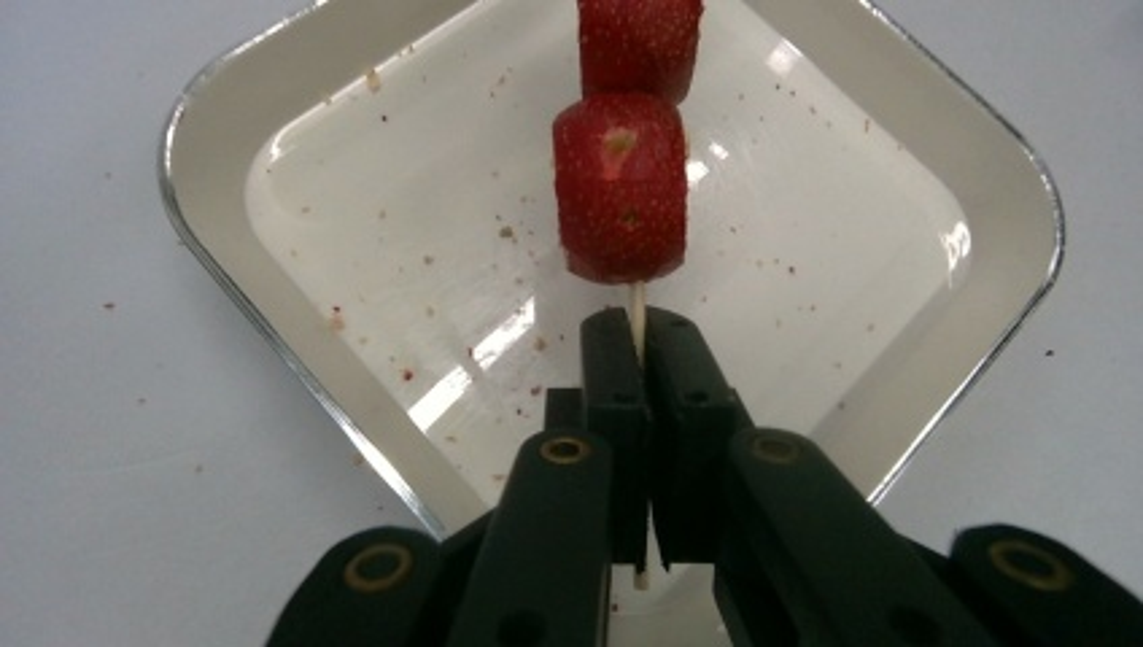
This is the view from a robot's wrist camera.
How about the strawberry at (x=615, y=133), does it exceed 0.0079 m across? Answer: Yes.
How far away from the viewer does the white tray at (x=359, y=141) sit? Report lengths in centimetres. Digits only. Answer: 13.3
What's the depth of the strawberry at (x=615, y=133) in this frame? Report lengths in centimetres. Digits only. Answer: 8.0
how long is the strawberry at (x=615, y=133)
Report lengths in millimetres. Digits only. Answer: 27
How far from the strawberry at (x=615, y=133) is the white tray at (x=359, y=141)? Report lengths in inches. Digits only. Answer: 3.1
